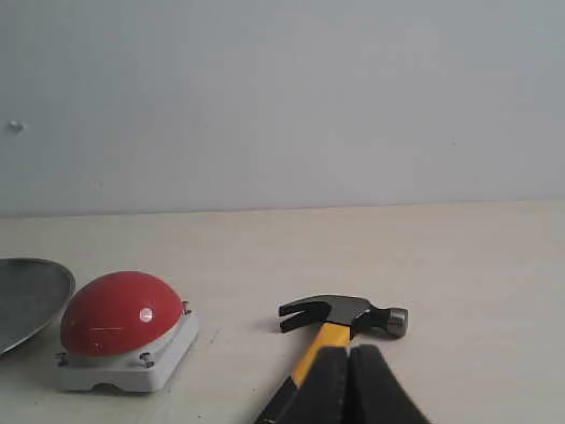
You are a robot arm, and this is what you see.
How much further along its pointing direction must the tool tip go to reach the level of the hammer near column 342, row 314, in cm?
Looks like 29.6 centimetres.
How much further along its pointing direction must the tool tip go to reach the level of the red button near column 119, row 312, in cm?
Looks like 25.8 centimetres.
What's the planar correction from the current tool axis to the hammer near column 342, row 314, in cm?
Move 0.2 centimetres right and 14.3 centimetres down.
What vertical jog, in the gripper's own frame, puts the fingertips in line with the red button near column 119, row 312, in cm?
Go 11.8 centimetres down.
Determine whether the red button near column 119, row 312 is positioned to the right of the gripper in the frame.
Nope
